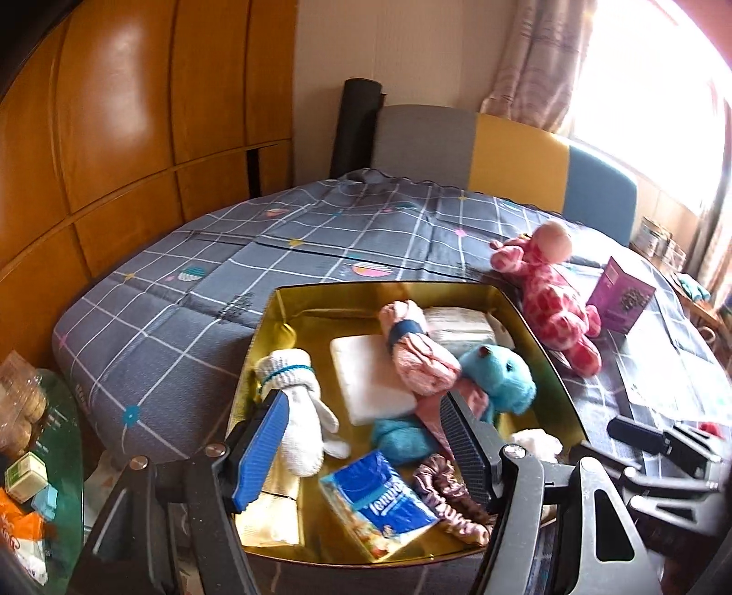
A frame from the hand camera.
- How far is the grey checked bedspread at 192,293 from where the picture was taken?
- 386 mm
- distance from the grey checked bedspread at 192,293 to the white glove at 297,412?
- 310 mm
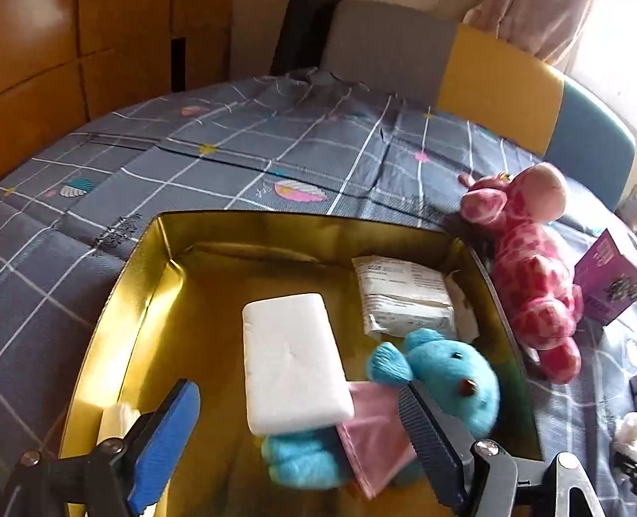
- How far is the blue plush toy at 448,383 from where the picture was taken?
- 144 mm
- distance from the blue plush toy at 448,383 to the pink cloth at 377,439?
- 49 mm
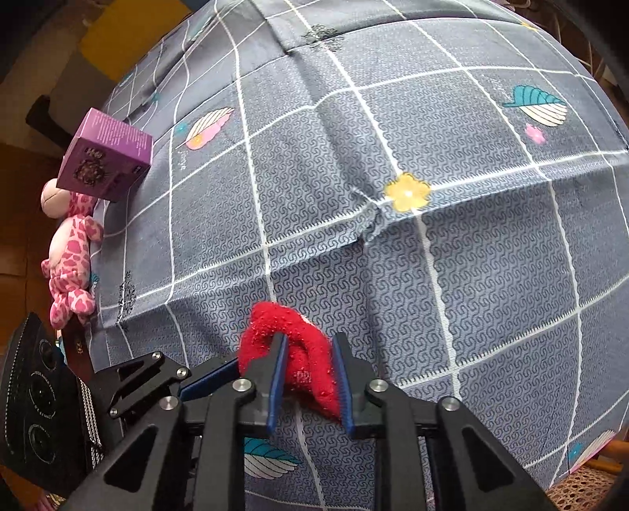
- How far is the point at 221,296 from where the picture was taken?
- 174 mm
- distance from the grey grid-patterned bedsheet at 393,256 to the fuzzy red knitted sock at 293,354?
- 75 mm
